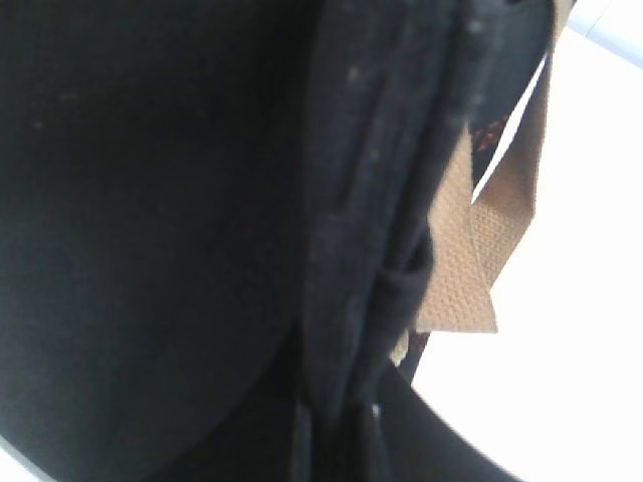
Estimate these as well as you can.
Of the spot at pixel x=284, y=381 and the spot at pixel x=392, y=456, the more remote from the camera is the spot at pixel x=284, y=381.
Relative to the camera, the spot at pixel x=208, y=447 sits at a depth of 6.8 cm.
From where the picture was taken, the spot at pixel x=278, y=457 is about 6.6 cm away.
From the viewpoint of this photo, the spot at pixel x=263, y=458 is 6.6 cm away.
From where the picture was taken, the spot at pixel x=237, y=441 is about 7.0 cm away.
